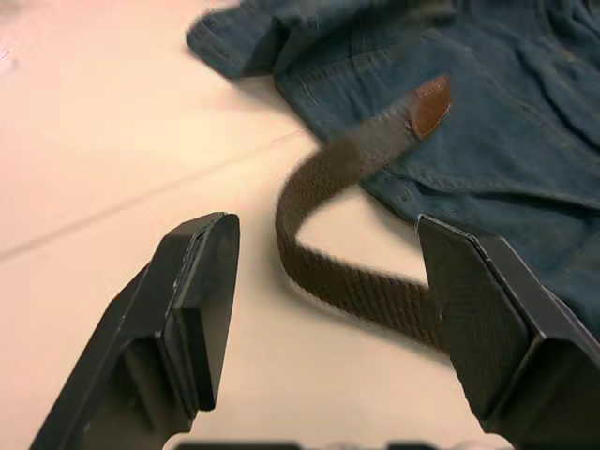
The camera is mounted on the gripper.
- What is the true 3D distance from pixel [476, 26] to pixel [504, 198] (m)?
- 0.198 meters
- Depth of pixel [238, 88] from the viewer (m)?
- 0.307 meters
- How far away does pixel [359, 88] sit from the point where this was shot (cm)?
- 29.0 centimeters
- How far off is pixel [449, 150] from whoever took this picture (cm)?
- 25.8 centimeters
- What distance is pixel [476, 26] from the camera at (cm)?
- 34.1 centimeters
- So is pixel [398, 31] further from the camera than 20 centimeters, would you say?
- Yes
